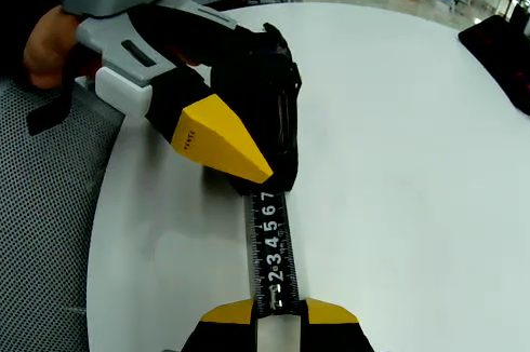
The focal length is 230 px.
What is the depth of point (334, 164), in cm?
17.2
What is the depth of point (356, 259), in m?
0.14
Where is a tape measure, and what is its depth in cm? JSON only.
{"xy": [275, 286], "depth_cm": 11.1}
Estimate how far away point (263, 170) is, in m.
0.11
